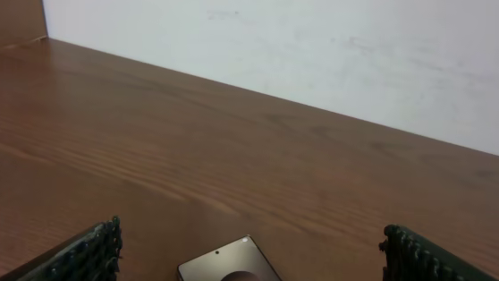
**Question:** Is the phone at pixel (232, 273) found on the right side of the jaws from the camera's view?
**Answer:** no

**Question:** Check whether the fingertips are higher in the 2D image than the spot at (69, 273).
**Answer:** Yes.

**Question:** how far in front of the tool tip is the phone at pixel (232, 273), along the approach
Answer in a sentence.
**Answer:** The approach depth from the fingertips to the phone at pixel (232, 273) is about 104 millimeters.

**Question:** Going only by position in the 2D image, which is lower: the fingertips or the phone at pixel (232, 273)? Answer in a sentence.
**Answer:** In the 2D image, the phone at pixel (232, 273) appears lower than the fingertips.

